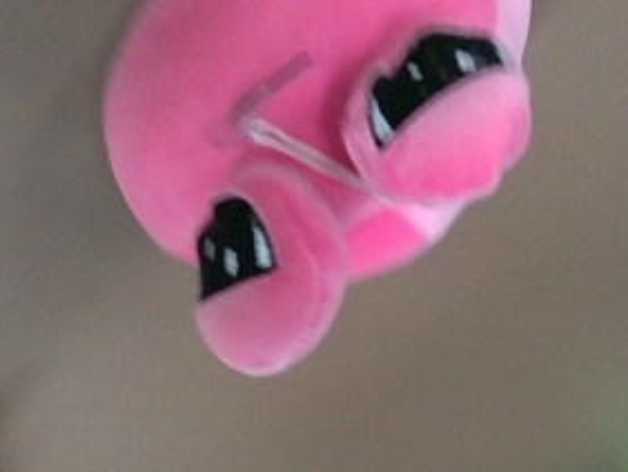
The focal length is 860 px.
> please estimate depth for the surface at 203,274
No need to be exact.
280mm
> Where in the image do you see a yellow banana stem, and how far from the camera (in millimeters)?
I can't see the yellow banana stem here.
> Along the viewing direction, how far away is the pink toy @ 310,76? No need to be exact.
283mm
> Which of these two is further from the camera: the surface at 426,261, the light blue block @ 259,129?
This image doesn't seem to have a light blue block in it.
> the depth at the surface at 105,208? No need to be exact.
462mm
